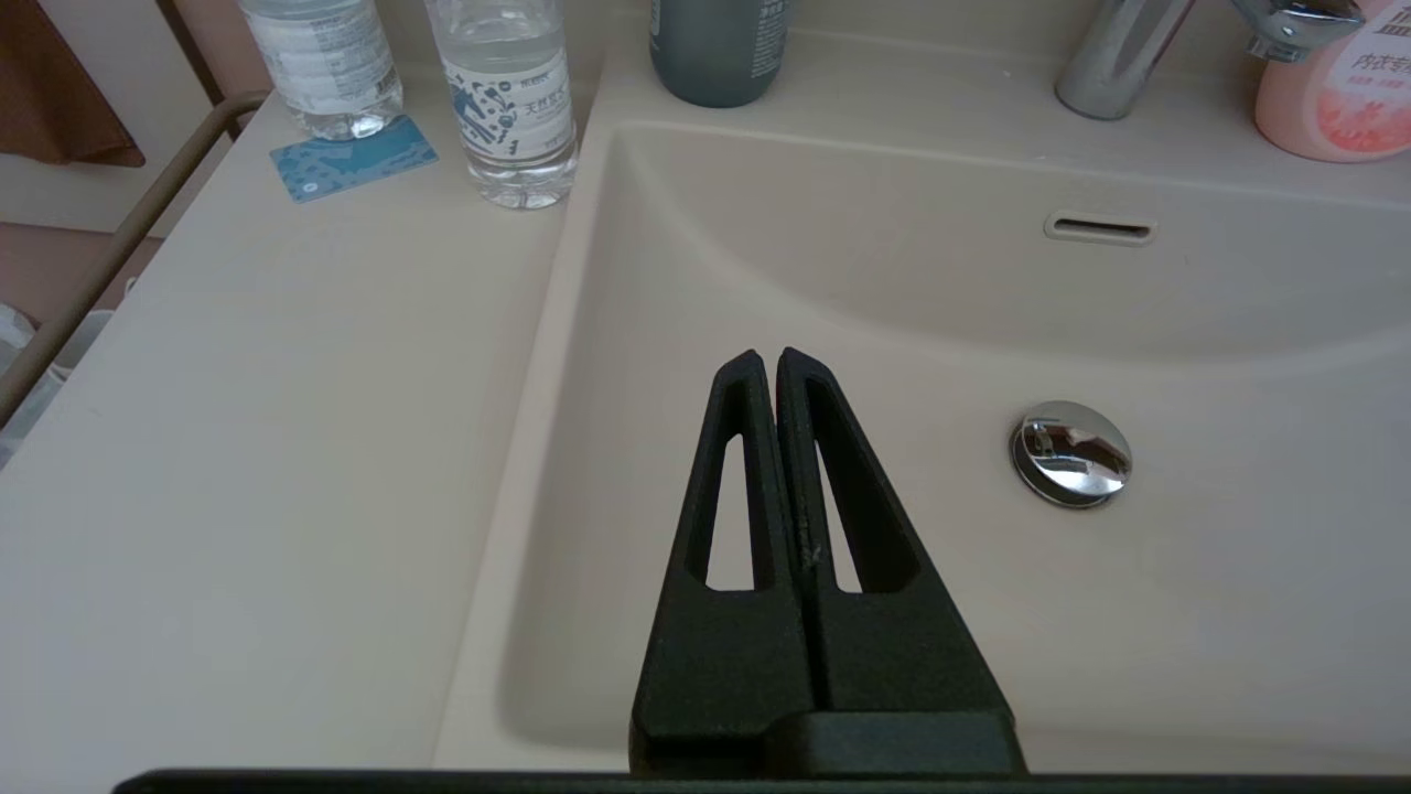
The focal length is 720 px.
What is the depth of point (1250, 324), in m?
0.450
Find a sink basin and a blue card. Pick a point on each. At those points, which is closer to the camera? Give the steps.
Sink basin: pixel (1214, 605), depth ≈ 38.0 cm
Blue card: pixel (353, 158), depth ≈ 44.3 cm
Comparison: 38.0 < 44.3
Closer to the camera: sink basin
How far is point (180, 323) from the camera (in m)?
0.363
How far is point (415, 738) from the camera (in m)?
0.263
